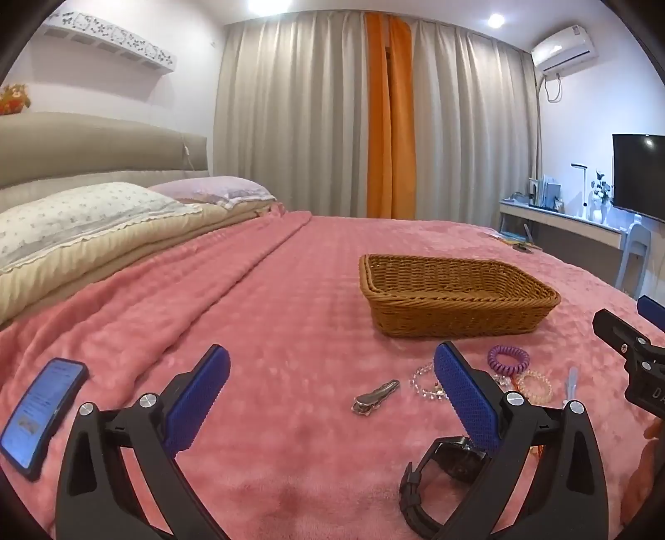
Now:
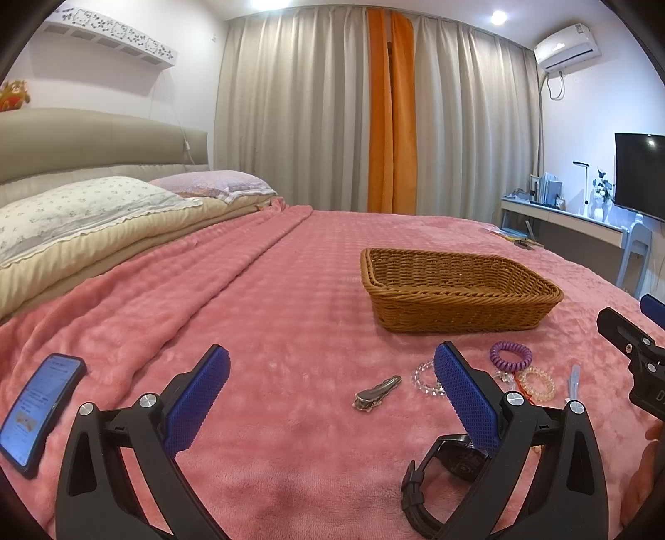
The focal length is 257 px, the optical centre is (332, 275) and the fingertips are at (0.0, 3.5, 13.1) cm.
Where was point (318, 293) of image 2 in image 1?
[317, 299]
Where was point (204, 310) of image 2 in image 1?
[204, 316]
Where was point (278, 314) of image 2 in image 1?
[278, 320]
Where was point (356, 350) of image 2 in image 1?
[355, 355]
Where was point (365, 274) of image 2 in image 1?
[364, 280]
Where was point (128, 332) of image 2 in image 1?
[130, 337]
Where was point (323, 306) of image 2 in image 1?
[322, 312]
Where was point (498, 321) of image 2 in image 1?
[496, 325]
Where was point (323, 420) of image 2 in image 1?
[322, 424]
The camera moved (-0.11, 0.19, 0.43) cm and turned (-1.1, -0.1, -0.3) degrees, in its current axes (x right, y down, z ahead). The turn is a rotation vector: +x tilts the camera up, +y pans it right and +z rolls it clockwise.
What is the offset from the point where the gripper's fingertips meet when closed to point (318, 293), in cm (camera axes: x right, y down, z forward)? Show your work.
Same point in image 1: (317, 299)
Lens distortion: small
With the camera's turn undone = (317, 299) rotated by (1.1, 0.1, 0.3) degrees = (317, 294)
Disparity in x = 317 - 318 = -1 px, too small to triangulate
Depth by eye ≈ 39.5 cm
Right of the camera = (x - centre x) · depth / focal length = (318 - 332) · 39.5 / 257 = -2.2 cm
Down from the camera = (y - centre y) · depth / focal length = (293 - 275) · 39.5 / 257 = 2.8 cm
Offset = (right, down, depth) - fingertips = (-2.2, 2.8, 39.5) - (0.0, 3.5, 13.1) = (-2.2, -0.7, 26.4) cm
Between the fingers? no
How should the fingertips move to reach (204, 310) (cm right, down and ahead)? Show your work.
Same point in image 1: (204, 316)
Lens distortion: too large to triangulate
Depth by eye ≈ 32.7 cm
Right of the camera ≈ -18.1 cm
Down from the camera ≈ 5.0 cm
Offset = (right, down, depth) - fingertips = (-18.1, 5.0, 32.7) - (0.0, 3.5, 13.1) = (-18.1, 1.5, 19.6) cm
Between the fingers? no
